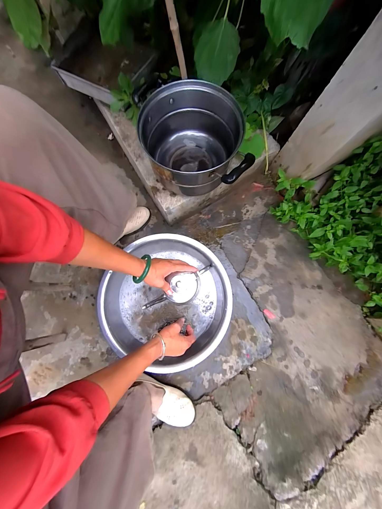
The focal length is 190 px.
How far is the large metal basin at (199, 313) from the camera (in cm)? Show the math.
Edge pixels: (164, 233), (163, 374)
True span ≈ 43.3 cm
Span in pixels = √((164 − 163)² + (374 − 233)²) = 141 px
Distance = focal length × true span / span in pixels = 190 × 43.3 / 141 = 58.3 cm
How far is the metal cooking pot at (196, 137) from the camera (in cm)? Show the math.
Edge pixels: (170, 82), (211, 191)
True span ≈ 32.0 cm
Span in pixels = √((211 − 170)² + (191 − 82)²) = 116 px
Distance = focal length × true span / span in pixels = 190 × 32.0 / 116 = 52.4 cm
